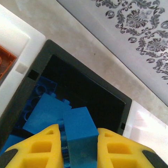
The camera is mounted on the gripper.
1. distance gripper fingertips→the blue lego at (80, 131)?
0.017 metres
